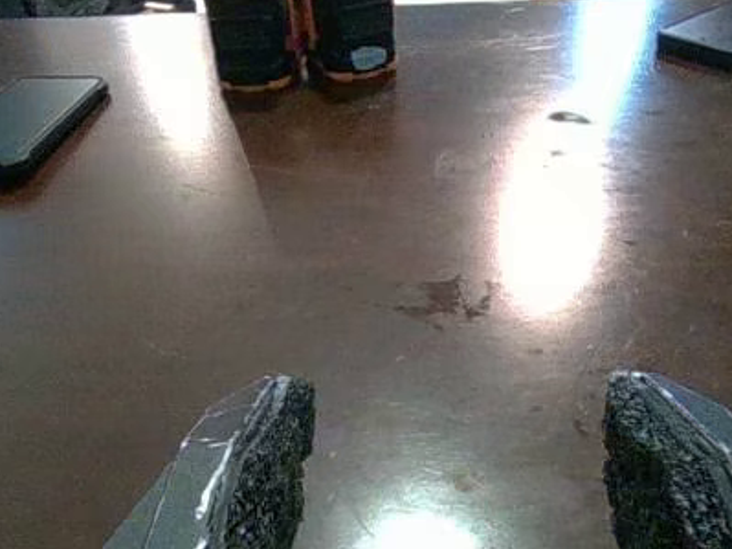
Q: Is the spot at (441, 333) less than 600 mm from the camera? Reply YES or NO.
A: YES
Q: Which is closest to the camera between the spot at (158, 281) and the spot at (70, 425)?
A: Closer: the spot at (70, 425)
Q: The spot at (575, 300) and the spot at (364, 162): which of them is farther from the lens?
A: That's the spot at (364, 162).
Q: How far does the spot at (50, 327) sit from the spot at (364, 162)? Give it in millimetres.
A: About 205 mm apart.
Q: distance from camera to the spot at (50, 327)? Give it in millimetres.
A: It's about 345 mm away.
Q: Give me the depth of the spot at (450, 265). Give it in millimetres.
A: Looks like 363 mm.
Q: Kindly provide the distance between the spot at (158, 281) and the spot at (441, 333). Give it in millimetres.
A: 142 mm
